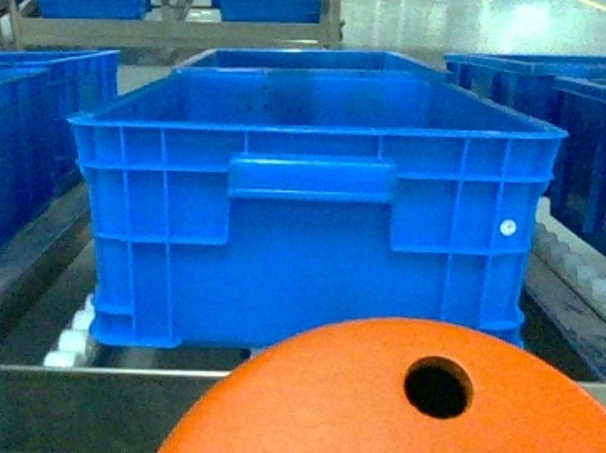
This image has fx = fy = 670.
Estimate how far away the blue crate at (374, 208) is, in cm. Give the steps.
Actual span ≈ 29.2 cm
Edge pixels: (91, 208), (534, 208)
Span in the image = 534 - 91 = 443 px
Distance from the camera = focal length * actual span / span in the image = 670 * 29.2 / 443 = 44.2 cm
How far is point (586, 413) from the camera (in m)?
0.079
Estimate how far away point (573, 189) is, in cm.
77.9
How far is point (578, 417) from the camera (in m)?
0.079
